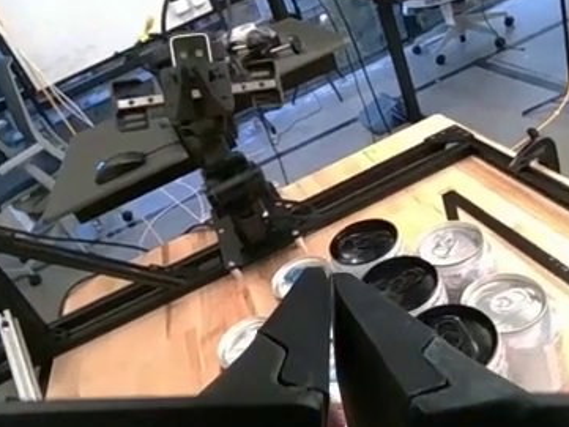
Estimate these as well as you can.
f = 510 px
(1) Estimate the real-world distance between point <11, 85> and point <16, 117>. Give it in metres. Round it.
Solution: 0.2m
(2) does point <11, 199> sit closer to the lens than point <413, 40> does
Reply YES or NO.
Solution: YES
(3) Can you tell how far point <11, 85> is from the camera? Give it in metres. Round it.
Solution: 3.0m
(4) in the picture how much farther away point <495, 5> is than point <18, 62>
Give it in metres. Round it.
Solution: 0.5m
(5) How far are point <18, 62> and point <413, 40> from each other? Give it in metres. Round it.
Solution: 2.6m
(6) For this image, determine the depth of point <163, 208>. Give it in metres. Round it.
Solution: 3.1m
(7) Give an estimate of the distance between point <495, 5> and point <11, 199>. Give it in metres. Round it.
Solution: 3.5m
